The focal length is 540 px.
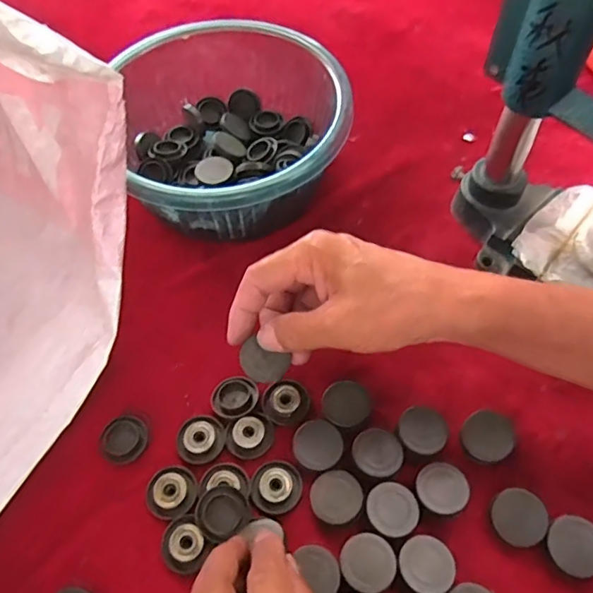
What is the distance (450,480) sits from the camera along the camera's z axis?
1.122 feet

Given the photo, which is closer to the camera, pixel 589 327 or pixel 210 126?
pixel 589 327

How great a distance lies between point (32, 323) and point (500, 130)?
1.264ft

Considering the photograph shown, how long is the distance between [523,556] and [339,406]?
14.3cm

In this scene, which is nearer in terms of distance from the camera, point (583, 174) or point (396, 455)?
point (396, 455)

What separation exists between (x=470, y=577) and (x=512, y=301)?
170 millimetres

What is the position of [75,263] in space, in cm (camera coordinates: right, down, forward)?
(-17.6, -2.6, 42.8)

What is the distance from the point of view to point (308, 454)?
0.356 m

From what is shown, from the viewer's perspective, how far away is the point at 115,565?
0.335m

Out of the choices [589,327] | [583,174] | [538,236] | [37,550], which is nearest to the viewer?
[589,327]

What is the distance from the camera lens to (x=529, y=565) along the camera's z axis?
0.326m

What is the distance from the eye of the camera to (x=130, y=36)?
699mm

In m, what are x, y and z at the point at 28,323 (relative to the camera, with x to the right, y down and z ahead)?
(-0.209, 0.021, 0.419)

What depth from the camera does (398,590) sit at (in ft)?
1.020

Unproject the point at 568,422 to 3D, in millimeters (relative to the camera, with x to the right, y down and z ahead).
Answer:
(188, 87, 370)

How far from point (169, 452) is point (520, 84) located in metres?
0.338

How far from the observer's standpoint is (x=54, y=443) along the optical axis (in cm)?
37.1

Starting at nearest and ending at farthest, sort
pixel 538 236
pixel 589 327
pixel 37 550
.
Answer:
pixel 589 327, pixel 37 550, pixel 538 236

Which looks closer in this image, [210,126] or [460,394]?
[460,394]

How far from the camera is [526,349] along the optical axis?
30.1 cm

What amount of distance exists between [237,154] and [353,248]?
0.224 meters

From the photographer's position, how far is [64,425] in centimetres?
37.6

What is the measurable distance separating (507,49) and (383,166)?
168 millimetres
